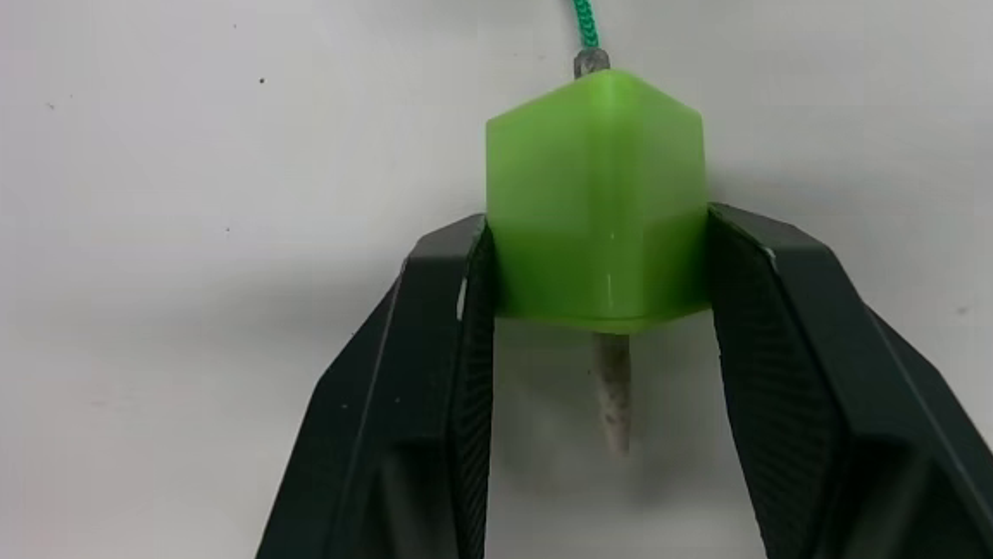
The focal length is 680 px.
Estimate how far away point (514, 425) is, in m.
0.093
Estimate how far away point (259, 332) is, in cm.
10.1
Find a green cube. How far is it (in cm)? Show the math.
Location: (595, 166)
Edge pixels: (594, 75), (598, 330)
Apparent size = √((598 - 594)² + (330 - 75)²) = 255 px
True size ≈ 2.9 cm
Depth = focal length × true size / apparent size = 680 × 2.9 / 255 = 7.7 cm
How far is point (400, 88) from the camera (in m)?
0.107
